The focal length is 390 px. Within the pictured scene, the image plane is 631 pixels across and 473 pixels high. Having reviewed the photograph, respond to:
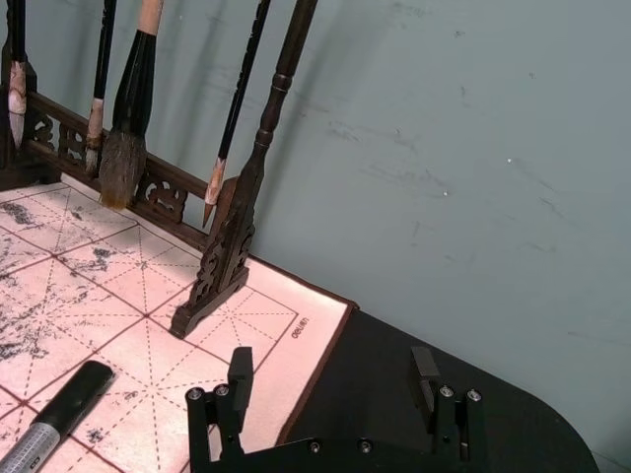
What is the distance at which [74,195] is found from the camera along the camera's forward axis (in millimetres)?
434

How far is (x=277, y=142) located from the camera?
41.6 centimetres

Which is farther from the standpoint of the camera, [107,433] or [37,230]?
[37,230]

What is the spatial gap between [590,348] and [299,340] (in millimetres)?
299

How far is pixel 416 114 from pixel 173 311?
28.7 centimetres

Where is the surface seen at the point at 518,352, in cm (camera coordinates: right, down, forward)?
(22.1, 12.5, 41.6)

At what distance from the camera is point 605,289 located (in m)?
0.372

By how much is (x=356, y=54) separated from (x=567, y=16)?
17.5 cm

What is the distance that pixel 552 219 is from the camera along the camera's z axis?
366mm

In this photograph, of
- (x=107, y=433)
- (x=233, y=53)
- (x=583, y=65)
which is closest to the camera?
(x=107, y=433)

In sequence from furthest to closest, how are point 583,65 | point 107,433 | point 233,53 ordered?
point 233,53 > point 583,65 > point 107,433

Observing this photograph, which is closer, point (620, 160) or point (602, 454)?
point (620, 160)

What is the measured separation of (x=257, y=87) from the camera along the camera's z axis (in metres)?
0.404

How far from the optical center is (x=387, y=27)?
0.353m

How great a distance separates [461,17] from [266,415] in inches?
14.32

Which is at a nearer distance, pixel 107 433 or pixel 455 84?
pixel 107 433

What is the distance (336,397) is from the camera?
1.025 feet

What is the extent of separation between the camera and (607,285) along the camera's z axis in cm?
37.1

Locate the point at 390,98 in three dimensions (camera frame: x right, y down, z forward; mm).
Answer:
(75, -133, 372)

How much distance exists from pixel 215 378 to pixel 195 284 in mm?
74

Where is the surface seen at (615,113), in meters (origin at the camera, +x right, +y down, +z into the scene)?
(0.257, -0.104, 0.326)

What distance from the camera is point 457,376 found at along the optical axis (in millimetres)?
394

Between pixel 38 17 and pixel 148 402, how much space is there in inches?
18.13
